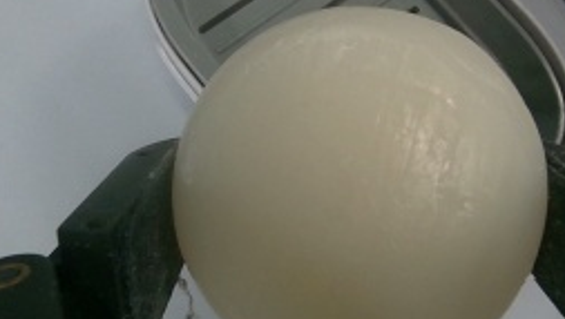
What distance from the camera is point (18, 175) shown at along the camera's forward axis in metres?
0.19

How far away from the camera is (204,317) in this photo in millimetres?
177

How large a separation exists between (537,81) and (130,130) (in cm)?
14.6

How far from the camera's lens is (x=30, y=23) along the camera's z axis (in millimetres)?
198

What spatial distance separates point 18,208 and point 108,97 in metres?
0.06

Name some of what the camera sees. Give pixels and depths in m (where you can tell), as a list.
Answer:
- cream soap ball [360,188]: 0.074 m
- grey soap dish [175,1]

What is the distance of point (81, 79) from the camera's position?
192 mm

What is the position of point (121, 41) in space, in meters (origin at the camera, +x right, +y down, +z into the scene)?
(-0.062, -0.046, 0.191)

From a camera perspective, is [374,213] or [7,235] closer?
[374,213]

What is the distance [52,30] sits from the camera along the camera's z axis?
19.6cm

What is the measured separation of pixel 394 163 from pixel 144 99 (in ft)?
0.44

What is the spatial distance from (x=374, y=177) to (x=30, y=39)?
17.6cm

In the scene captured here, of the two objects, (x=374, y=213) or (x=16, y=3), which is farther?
(x=16, y=3)

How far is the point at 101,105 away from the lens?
190 millimetres

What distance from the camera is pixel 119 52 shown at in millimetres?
191

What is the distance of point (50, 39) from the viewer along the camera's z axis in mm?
196

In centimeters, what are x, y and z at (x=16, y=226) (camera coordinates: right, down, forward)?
(-10.1, 2.5, 19.2)
